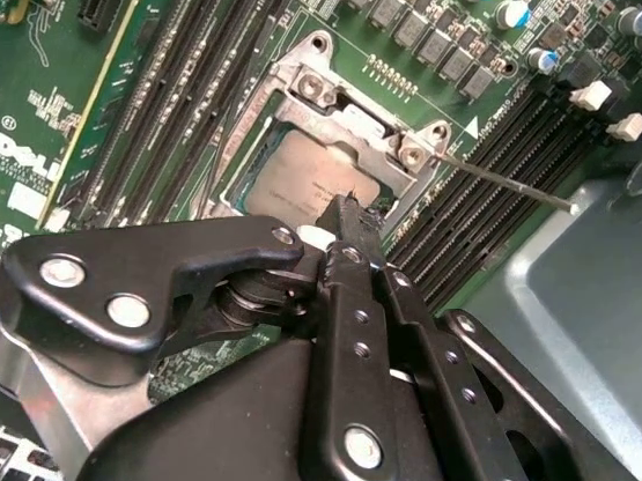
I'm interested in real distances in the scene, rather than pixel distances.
the spot at (x=165, y=369) distance from the spot at (x=639, y=279) - 20.6 centimeters
estimated depth of the spot at (x=578, y=202) - 19.0 centimeters
distant one of the spot at (x=165, y=369), the spot at (x=639, y=279) - The spot at (x=165, y=369)
the spot at (x=536, y=79) camera distance - 16.7 centimeters
